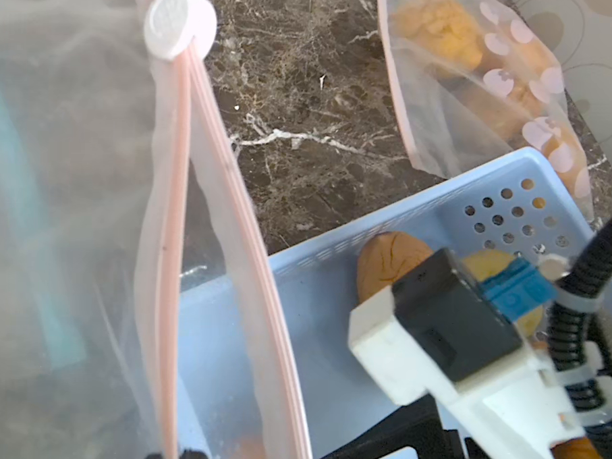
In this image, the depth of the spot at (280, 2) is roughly 0.434 m.
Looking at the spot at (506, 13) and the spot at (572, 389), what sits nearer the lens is the spot at (572, 389).
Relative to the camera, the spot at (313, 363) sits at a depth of 0.310 m.
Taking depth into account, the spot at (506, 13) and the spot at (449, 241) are 0.244 m apart.
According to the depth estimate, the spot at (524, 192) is 0.405 m from the camera.
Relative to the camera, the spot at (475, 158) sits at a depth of 0.429 m.
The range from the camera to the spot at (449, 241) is 0.440 m.
